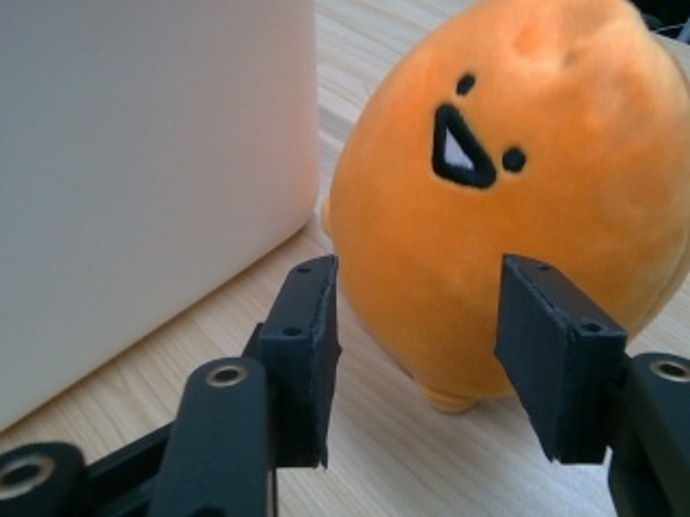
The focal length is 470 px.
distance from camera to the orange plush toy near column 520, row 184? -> 9.8 cm.
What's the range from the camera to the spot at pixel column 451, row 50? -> 10.4 cm.
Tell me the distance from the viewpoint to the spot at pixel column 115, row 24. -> 11.8 cm.
